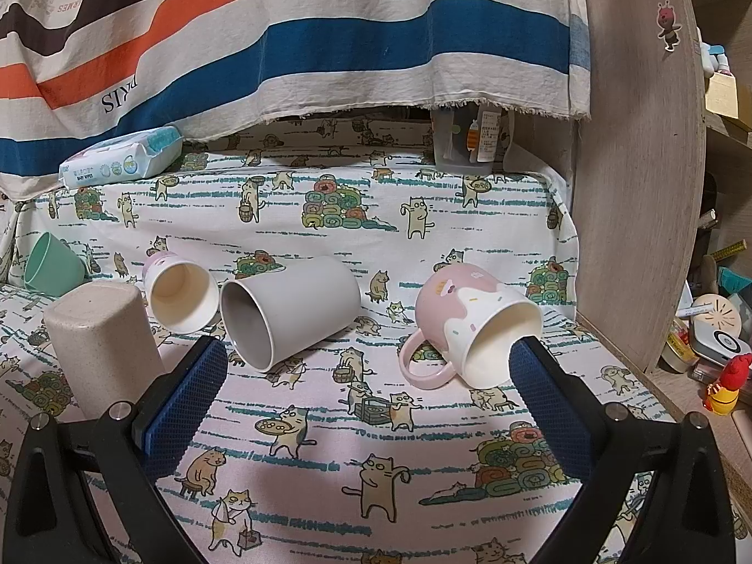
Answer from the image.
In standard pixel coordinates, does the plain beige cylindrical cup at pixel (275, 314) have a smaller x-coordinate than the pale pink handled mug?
yes
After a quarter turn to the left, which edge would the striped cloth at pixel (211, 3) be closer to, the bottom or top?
bottom
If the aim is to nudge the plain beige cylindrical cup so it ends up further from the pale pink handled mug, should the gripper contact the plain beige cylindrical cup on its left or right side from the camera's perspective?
right
